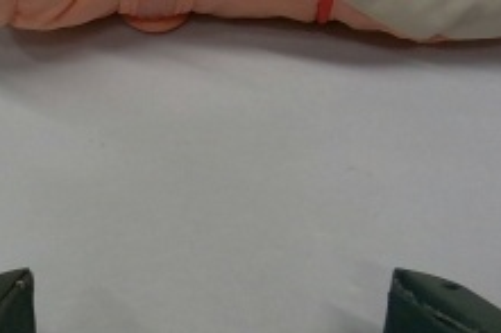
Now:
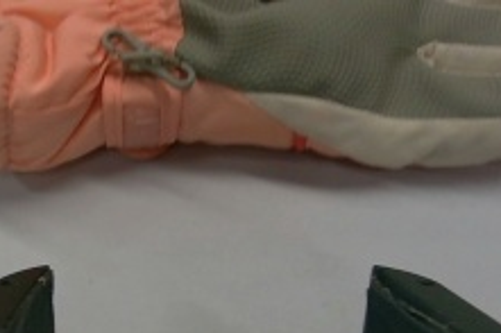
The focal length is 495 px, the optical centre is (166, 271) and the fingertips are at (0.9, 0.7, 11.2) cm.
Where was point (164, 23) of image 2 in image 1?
out of view
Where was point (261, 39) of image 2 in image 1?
out of view
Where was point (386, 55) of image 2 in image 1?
out of view
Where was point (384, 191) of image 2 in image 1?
[410, 68]
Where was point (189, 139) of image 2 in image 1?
[206, 7]
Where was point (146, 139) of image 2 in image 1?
[161, 5]
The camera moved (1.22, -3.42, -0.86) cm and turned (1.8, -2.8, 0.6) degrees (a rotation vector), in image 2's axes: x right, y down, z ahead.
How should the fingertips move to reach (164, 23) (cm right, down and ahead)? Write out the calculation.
Same point in image 1: out of view, so can't triangulate
Depth by eye ≈ 13.4 cm
Right of the camera = (x − centre x) × depth ÷ focal length = (164 − 166) × 13.4 ÷ 495 = -0.1 cm
Down from the camera = (y − centre y) × depth ÷ focal length = (23 − 271) × 13.4 ÷ 495 = -6.7 cm
From the fingertips = (right, down, depth) − fingertips = (-0.1, -6.7, 13.4) − (0.9, 0.7, 11.2) = (-1.0, -7.4, 2.2) cm
Is that point where the fingertips would close? no
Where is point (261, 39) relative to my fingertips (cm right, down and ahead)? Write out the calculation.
Same point in image 1: out of view, so can't triangulate
Depth by eye ≈ 12.9 cm
Right of the camera = (x − centre x) × depth ÷ focal length = (261 − 166) × 12.9 ÷ 495 = 2.5 cm
Down from the camera = (y − centre y) × depth ÷ focal length = (39 − 271) × 12.9 ÷ 495 = -6.0 cm
From the fingertips = (right, down, depth) − fingertips = (2.5, -6.0, 12.9) − (0.9, 0.7, 11.2) = (1.6, -6.7, 1.7) cm
Is that point where the fingertips would close? no
